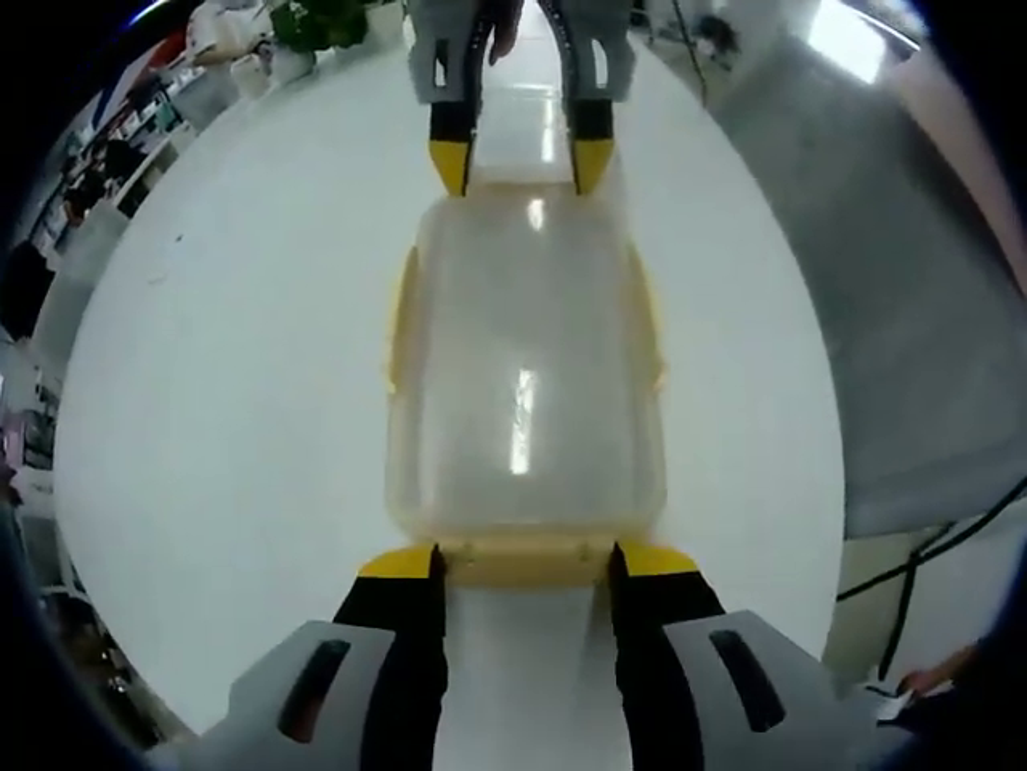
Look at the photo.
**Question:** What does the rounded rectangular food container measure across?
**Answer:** 12.5cm

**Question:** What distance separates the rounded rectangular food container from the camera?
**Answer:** 14.6cm

